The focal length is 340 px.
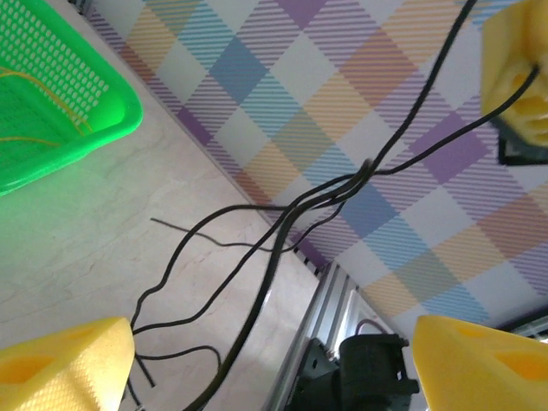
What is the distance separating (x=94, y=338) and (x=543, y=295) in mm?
737

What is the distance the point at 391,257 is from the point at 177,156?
44.0 cm

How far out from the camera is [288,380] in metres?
0.429

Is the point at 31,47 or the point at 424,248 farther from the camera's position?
the point at 424,248

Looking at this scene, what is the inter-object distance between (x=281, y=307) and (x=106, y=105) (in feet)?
1.194

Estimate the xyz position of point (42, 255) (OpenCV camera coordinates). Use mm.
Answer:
(-222, 48, 321)

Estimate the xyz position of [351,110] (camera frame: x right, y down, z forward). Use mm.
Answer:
(134, -163, 583)

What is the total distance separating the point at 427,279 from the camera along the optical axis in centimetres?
65.3

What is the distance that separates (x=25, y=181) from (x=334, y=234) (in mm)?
533

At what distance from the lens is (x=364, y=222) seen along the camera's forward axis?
25.69 inches

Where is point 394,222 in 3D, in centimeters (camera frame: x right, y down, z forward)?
(22.3, 3.2, 63.3)

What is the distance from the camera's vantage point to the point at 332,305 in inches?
23.72

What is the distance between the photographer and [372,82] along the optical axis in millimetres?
557

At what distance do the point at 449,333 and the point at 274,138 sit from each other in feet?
1.949

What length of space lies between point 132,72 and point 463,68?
550 mm

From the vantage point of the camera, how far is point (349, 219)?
0.659m

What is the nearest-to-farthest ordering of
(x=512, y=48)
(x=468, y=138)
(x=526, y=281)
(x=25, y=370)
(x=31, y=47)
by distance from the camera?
(x=25, y=370) → (x=512, y=48) → (x=31, y=47) → (x=468, y=138) → (x=526, y=281)

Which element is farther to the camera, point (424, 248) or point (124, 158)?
point (424, 248)

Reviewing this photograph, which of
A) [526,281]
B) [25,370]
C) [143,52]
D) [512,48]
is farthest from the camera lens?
[143,52]

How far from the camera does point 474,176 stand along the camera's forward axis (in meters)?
0.558

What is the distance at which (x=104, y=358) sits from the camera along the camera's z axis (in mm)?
79

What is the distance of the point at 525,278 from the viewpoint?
0.591 meters

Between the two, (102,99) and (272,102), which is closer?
(102,99)
